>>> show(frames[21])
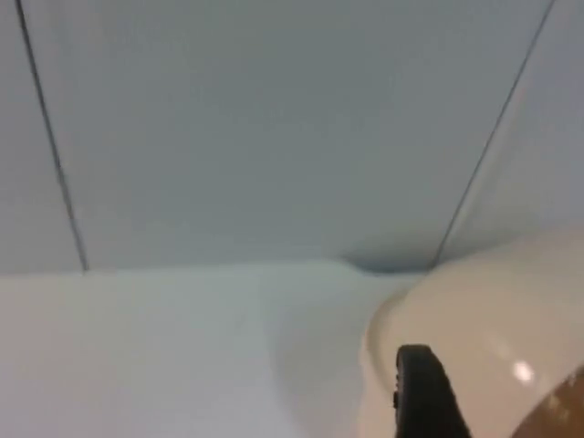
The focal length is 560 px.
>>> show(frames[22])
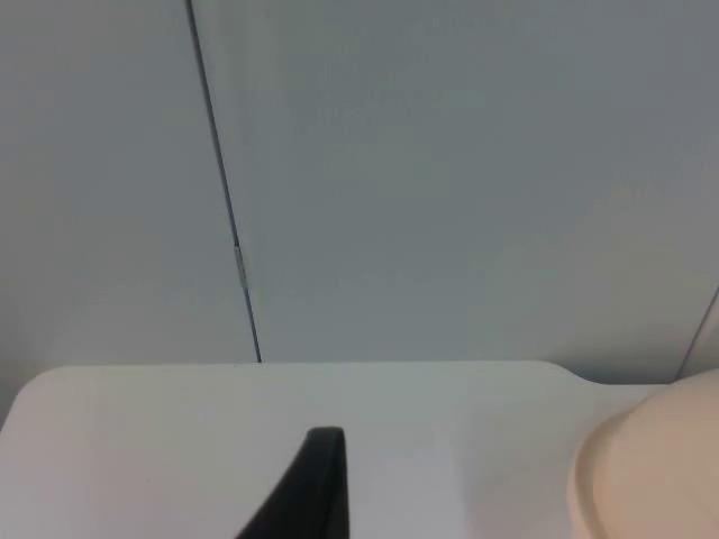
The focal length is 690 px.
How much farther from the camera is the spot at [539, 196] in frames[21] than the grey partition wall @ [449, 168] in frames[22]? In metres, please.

0.122m

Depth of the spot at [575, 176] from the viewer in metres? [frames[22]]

0.503m

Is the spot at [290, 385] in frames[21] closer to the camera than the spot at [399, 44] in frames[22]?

no

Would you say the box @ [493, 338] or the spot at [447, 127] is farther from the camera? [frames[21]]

the spot at [447, 127]

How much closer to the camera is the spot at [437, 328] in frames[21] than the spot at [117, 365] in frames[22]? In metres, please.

0.296m

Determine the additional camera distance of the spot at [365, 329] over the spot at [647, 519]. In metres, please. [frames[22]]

0.261m

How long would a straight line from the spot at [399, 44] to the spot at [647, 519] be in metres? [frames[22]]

0.305m

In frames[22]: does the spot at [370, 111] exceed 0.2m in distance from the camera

yes

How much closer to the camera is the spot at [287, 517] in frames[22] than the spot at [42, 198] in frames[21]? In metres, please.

0.421m

